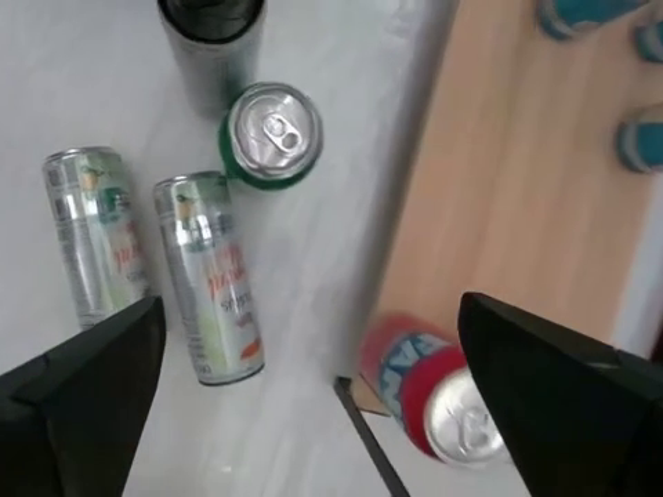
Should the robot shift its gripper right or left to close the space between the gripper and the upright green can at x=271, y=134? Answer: left
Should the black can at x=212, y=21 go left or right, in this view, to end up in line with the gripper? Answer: right
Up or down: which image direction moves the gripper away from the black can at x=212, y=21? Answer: down
